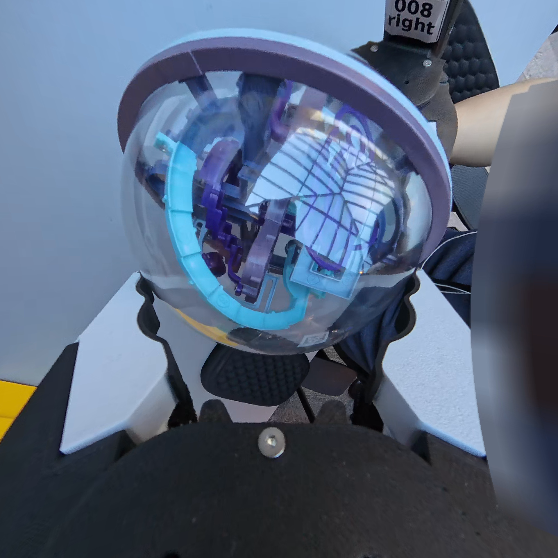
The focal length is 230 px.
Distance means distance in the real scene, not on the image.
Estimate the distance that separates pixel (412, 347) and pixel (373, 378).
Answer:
1.7 cm
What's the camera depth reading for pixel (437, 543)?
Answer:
3.8 cm
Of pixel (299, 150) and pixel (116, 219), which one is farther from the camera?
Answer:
Pixel (116, 219)
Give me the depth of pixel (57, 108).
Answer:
21.3 cm
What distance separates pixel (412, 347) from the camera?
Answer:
7.6 cm
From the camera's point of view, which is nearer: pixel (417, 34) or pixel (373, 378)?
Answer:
Pixel (373, 378)
